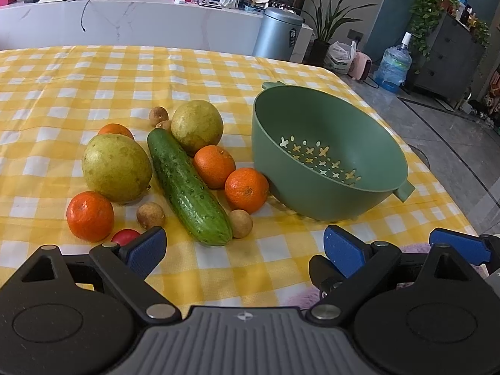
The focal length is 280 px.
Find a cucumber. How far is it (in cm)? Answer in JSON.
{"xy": [196, 206], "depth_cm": 23.9}
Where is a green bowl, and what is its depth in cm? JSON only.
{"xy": [330, 162], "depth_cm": 40.1}
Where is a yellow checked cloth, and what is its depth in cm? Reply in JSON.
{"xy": [22, 114], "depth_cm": 31.1}
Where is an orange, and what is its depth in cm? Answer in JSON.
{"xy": [89, 214], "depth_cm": 20.0}
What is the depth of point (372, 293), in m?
0.07
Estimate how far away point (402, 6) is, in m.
2.06
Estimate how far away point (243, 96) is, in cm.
49.2
